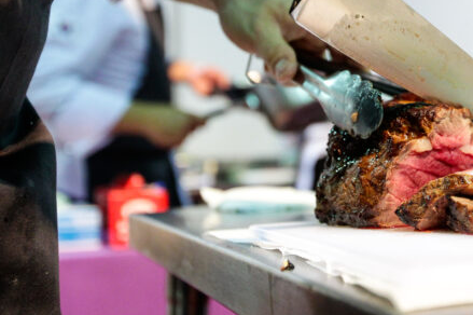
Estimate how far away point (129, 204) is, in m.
1.311
